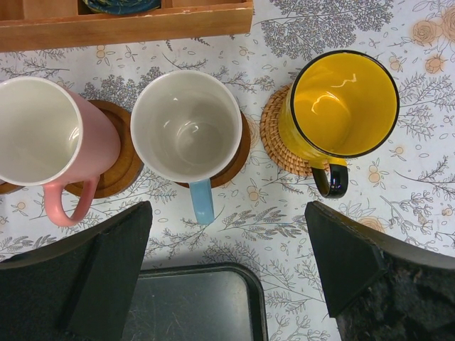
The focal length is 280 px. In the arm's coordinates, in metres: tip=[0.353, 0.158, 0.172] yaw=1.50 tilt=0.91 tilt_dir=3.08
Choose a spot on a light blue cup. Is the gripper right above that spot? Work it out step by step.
Light blue cup: at (187, 118)
Spot straight below the gripper: (232, 196)
Offset right in the picture: about -0.047 m
Offset up in the picture: about 0.082 m
Picture right, in the arm's axes = (cos(yaw), sin(yaw)) = (cos(1.50), sin(1.50)) = (0.071, 0.997)
Picture up, in the arm's axes = (-sin(yaw), cos(yaw)) = (-0.997, 0.071)
Move = offset right * picture right + offset up * picture up = -0.047 * (0.071, 0.997) + 0.082 * (-0.997, 0.071) = (-0.085, -0.041) m
Target = tip + move = (0.353, 0.158) + (-0.085, -0.041) = (0.268, 0.117) m
Distance to move = sqrt((-0.085)^2 + (-0.041)^2) = 0.094 m
Lined up (within 0.02 m)? 0.094 >= 0.02, so no
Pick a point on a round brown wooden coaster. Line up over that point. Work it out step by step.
Round brown wooden coaster: at (122, 174)
Spot straight below the gripper: (232, 196)
Offset right in the picture: about -0.119 m
Offset up in the picture: about 0.024 m
Picture right, in the arm's axes = (cos(yaw), sin(yaw)) = (cos(1.50), sin(1.50)) = (0.071, 0.997)
Picture up, in the arm's axes = (-sin(yaw), cos(yaw)) = (-0.997, 0.071)
Move = offset right * picture right + offset up * picture up = -0.119 * (0.071, 0.997) + 0.024 * (-0.997, 0.071) = (-0.032, -0.117) m
Target = tip + move = (0.353, 0.158) + (-0.032, -0.117) = (0.321, 0.041) m
Distance to move = sqrt((-0.032)^2 + (-0.117)^2) = 0.121 m
Lined up to begin with (within 0.02 m)? 0.121 >= 0.02, so no
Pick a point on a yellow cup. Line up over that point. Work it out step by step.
Yellow cup: at (340, 108)
Spot straight below the gripper: (232, 196)
Offset right in the picture: about 0.117 m
Offset up in the picture: about 0.094 m
Picture right, in the arm's axes = (cos(yaw), sin(yaw)) = (cos(1.50), sin(1.50)) = (0.071, 0.997)
Picture up, in the arm's axes = (-sin(yaw), cos(yaw)) = (-0.997, 0.071)
Move = offset right * picture right + offset up * picture up = 0.117 * (0.071, 0.997) + 0.094 * (-0.997, 0.071) = (-0.085, 0.123) m
Target = tip + move = (0.353, 0.158) + (-0.085, 0.123) = (0.268, 0.281) m
Distance to move = sqrt((-0.085)^2 + 0.123^2) = 0.150 m
Lined up to begin with (within 0.02 m)? 0.150 >= 0.02, so no
